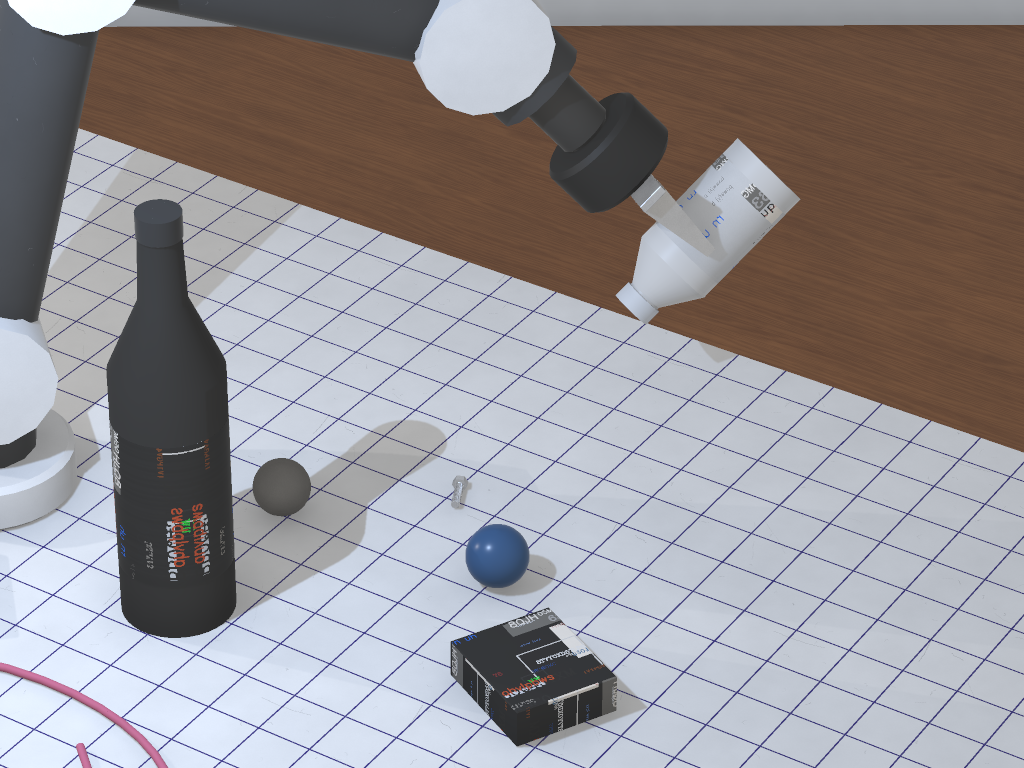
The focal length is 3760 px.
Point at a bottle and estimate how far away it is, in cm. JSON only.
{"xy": [725, 221], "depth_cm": 261.3}
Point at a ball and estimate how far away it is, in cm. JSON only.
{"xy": [281, 487], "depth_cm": 253.8}
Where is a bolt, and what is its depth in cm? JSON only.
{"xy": [458, 490], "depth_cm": 257.8}
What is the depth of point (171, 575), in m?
2.422
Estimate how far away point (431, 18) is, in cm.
250.6
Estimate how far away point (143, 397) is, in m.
2.348
